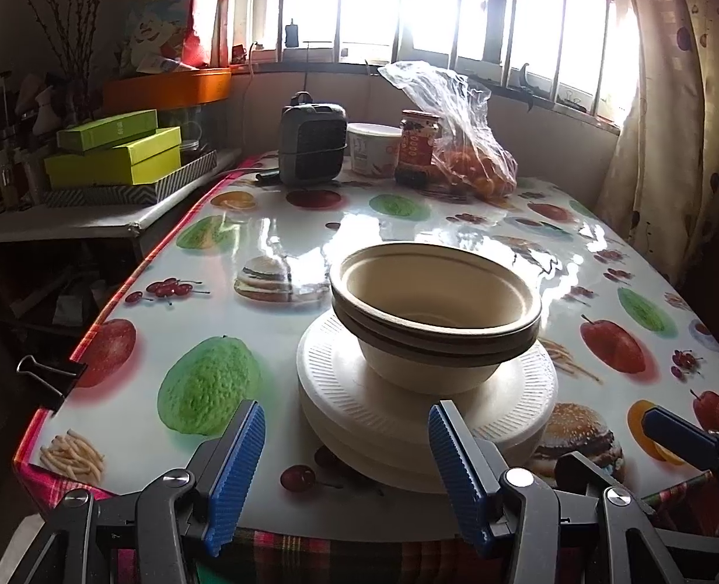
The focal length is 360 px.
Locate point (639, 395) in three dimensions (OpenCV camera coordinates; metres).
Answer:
(0.252, 0.086, 0.237)

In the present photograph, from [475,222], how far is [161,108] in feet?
2.12

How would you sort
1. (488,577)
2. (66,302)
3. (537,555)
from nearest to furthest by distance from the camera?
1. (537,555)
2. (488,577)
3. (66,302)

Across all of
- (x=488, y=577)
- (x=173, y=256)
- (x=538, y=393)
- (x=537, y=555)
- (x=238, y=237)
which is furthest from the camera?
(x=238, y=237)

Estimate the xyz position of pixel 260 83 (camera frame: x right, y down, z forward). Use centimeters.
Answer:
(-23.3, -51.4, 74.6)

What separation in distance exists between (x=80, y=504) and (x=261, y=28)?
3.295ft

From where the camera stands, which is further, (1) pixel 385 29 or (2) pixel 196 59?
(1) pixel 385 29

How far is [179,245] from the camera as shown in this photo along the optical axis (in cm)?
37.5

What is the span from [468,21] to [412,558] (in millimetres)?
1060

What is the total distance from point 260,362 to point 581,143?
96.7 centimetres

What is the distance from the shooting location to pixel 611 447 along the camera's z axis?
0.20m

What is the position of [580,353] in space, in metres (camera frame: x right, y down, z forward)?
(0.203, 0.053, 0.280)

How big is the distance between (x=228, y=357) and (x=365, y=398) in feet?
0.36

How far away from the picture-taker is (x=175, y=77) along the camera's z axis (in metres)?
0.56

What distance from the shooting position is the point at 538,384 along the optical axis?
0.21m

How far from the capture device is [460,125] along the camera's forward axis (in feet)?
2.00

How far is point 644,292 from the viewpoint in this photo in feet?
1.28

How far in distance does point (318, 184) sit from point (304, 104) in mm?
140

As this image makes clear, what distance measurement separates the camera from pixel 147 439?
0.18m

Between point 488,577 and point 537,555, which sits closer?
point 537,555

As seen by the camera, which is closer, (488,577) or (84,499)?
(84,499)

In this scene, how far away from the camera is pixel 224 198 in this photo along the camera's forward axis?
1.631 feet

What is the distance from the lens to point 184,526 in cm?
5.9
